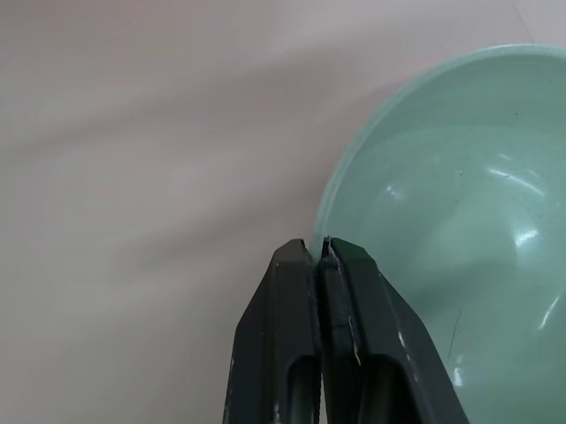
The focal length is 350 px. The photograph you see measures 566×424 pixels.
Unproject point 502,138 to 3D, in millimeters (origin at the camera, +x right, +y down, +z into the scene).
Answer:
(77, -26, 118)

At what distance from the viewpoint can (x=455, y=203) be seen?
4.83 inches

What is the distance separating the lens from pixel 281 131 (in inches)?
5.68

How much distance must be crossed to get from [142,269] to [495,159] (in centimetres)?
13.2

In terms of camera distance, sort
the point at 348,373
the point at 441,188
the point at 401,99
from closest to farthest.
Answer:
the point at 348,373 < the point at 401,99 < the point at 441,188

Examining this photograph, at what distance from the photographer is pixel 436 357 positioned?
0.06 metres

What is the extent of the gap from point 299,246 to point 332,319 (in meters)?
0.02

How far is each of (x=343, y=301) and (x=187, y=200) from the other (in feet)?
0.27

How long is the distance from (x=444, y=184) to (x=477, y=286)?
0.131 ft

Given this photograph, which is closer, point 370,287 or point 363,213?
point 370,287

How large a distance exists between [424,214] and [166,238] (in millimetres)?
93

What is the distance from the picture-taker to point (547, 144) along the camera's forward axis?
0.388ft

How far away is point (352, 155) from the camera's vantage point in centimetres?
9.2

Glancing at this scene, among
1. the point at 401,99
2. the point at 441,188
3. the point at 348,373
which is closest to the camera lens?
the point at 348,373

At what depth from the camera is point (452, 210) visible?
0.402ft

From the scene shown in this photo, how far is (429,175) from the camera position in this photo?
0.12m

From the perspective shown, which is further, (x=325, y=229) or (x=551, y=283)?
(x=551, y=283)

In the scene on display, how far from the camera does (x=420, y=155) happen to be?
0.376 ft

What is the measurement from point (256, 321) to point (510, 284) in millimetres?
110

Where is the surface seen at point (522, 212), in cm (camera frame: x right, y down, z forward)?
(9.0, 0.0, 12.7)

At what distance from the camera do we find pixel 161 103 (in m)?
0.14

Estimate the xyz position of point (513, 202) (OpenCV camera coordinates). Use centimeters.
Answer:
(8.7, -0.4, 12.6)

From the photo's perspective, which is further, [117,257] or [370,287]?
[117,257]
